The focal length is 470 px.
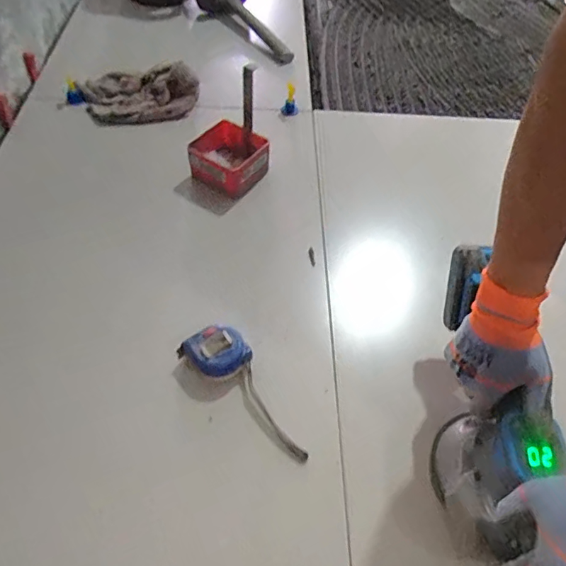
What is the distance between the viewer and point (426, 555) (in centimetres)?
45.5

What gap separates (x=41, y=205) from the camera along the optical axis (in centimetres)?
74.2

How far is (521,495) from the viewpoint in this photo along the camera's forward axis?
1.240ft

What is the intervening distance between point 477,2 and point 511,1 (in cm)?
10.1

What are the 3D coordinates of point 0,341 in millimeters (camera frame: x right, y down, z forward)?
(-383, 79, 653)

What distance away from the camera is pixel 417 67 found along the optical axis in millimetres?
1034

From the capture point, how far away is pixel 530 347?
43.2 centimetres

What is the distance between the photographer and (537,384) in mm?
426

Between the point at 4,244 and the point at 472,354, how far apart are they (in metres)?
0.64

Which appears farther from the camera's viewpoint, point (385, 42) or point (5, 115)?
point (385, 42)

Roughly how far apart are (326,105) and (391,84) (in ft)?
0.53

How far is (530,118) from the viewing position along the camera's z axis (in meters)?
0.34

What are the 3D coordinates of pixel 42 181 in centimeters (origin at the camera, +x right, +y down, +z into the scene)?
(-37.6, -15.9, 75.2)

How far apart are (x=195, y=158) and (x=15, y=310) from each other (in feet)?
1.11

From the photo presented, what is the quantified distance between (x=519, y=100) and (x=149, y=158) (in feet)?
2.45

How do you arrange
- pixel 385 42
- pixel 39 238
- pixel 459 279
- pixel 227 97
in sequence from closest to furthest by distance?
pixel 459 279 → pixel 39 238 → pixel 227 97 → pixel 385 42

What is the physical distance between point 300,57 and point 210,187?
463 mm

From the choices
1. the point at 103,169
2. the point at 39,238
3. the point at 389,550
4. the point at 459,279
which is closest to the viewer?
the point at 389,550

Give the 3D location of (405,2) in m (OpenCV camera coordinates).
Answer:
(0.317, -0.723, 1.199)

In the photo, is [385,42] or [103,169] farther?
[385,42]

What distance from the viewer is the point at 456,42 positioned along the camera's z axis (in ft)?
3.58

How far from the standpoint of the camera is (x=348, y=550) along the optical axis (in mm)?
457

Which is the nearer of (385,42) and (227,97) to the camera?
(227,97)
